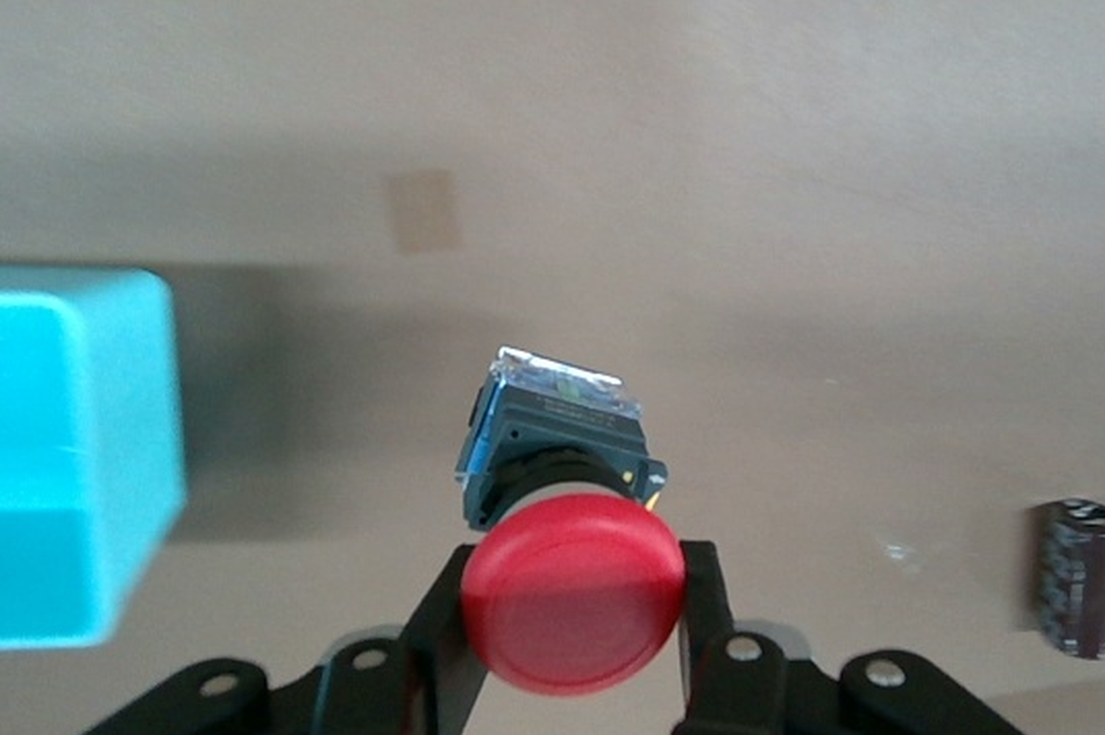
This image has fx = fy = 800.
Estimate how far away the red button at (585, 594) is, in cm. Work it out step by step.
Actual span ≈ 3.6 cm
Edge pixels: (463, 594), (682, 594)
Span in the image = 682 - 463 = 219 px
Distance from the camera = focal length × actual span / span in the image = 800 × 3.6 / 219 = 13.2 cm
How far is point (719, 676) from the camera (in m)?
0.11
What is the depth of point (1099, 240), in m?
0.33
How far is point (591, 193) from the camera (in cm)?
29.7
